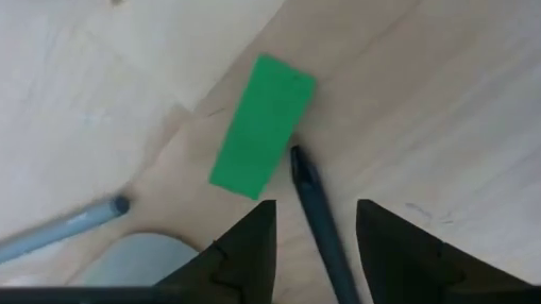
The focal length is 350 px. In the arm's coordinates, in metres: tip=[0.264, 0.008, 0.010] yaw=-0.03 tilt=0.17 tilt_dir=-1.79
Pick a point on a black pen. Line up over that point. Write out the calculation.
Black pen: pixel (303, 170)
Where the gripper would land: (316, 189)
Offset right in the image ≈ -0.005 m
Offset up in the image ≈ 0.007 m
Image right, in the arm's axes = (cos(yaw), sin(yaw)) = (cos(-0.03), sin(-0.03)) = (1.000, -0.030)
Image up, in the arm's axes = (-sin(yaw), cos(yaw)) = (0.030, 1.000)
Move = offset right * image right + offset up * image up = -0.005 * (1.000, -0.030) + 0.007 * (0.030, 1.000) = (-0.005, 0.007) m
Target = tip + move = (0.264, 0.008) + (-0.005, 0.007) = (0.259, 0.015) m
Length of the move = sqrt((-0.005)^2 + 0.007^2) = 0.009 m
Lined up already (within 0.02 m)? 0.009 < 0.02, so yes
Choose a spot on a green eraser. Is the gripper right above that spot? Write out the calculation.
Green eraser: pixel (277, 94)
Where the gripper would land: (316, 189)
Offset right in the image ≈ -0.014 m
Offset up in the image ≈ 0.035 m
Image right, in the arm's axes = (cos(yaw), sin(yaw)) = (cos(-0.03), sin(-0.03)) = (1.000, -0.030)
Image up, in the arm's axes = (-sin(yaw), cos(yaw)) = (0.030, 1.000)
Move = offset right * image right + offset up * image up = -0.014 * (1.000, -0.030) + 0.035 * (0.030, 1.000) = (-0.013, 0.035) m
Target = tip + move = (0.264, 0.008) + (-0.013, 0.035) = (0.251, 0.043) m
Length of the move = sqrt((-0.013)^2 + 0.035^2) = 0.037 m
Lined up (within 0.02 m)? 0.037 >= 0.02, so no
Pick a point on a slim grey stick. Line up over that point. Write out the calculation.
Slim grey stick: pixel (105, 212)
Where the gripper would land: (316, 189)
Offset right in the image ≈ -0.083 m
Offset up in the image ≈ -0.014 m
Image right, in the arm's axes = (cos(yaw), sin(yaw)) = (cos(-0.03), sin(-0.03)) = (1.000, -0.030)
Image up, in the arm's axes = (-sin(yaw), cos(yaw)) = (0.030, 1.000)
Move = offset right * image right + offset up * image up = -0.083 * (1.000, -0.030) + (-0.014) * (0.030, 1.000) = (-0.083, -0.012) m
Target = tip + move = (0.264, 0.008) + (-0.083, -0.012) = (0.181, -0.004) m
Length of the move = sqrt((-0.083)^2 + (-0.012)^2) = 0.084 m
Lined up already (within 0.02 m)? 0.084 >= 0.02, so no
